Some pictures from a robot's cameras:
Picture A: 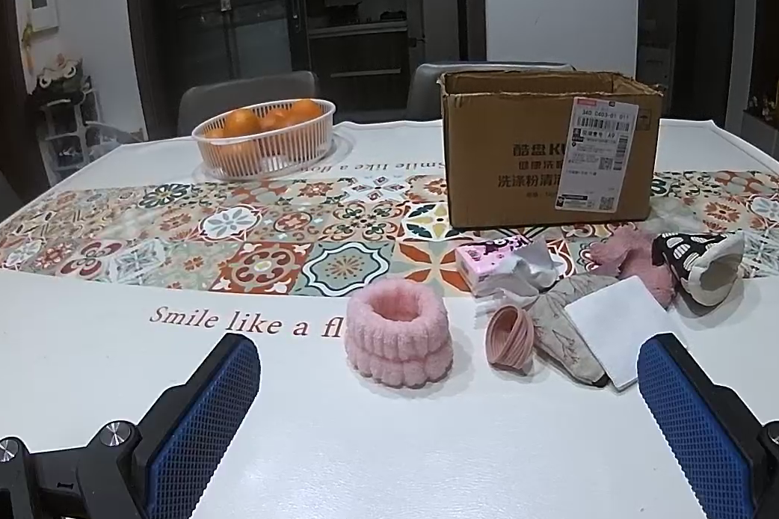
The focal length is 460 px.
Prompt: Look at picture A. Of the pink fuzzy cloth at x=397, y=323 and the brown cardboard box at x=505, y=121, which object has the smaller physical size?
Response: The pink fuzzy cloth.

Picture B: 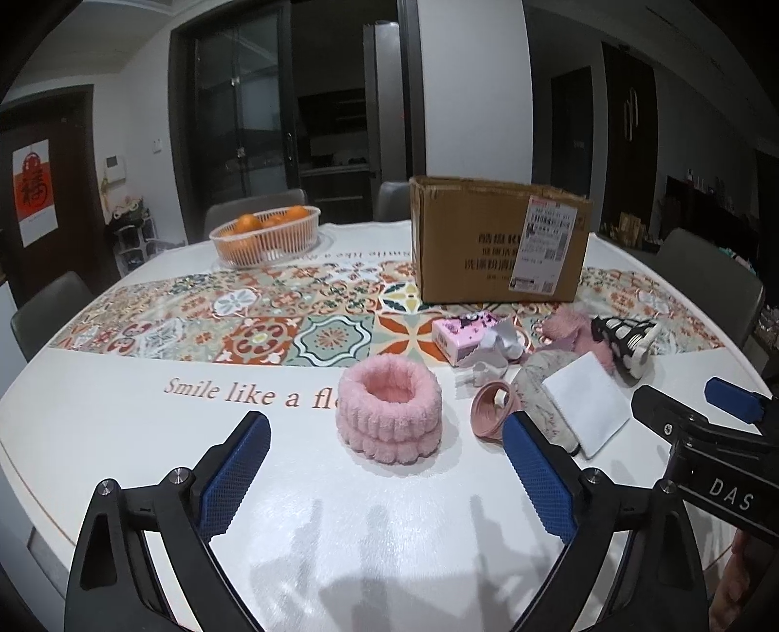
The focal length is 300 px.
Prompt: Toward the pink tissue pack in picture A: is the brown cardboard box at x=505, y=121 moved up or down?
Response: Down.

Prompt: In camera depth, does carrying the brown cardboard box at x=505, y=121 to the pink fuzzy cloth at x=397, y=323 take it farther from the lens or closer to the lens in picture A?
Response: Closer.

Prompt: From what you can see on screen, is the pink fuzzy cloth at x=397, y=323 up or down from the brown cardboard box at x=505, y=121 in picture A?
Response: Down.

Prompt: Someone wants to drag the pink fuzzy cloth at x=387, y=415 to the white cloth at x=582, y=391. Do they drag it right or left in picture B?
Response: Right.

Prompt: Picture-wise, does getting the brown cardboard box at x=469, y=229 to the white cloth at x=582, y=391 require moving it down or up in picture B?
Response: Down.

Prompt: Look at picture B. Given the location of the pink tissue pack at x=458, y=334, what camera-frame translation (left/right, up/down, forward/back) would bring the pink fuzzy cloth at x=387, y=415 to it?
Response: Right: 6.6 centimetres, then up: 4.8 centimetres, then forward: 9.9 centimetres.

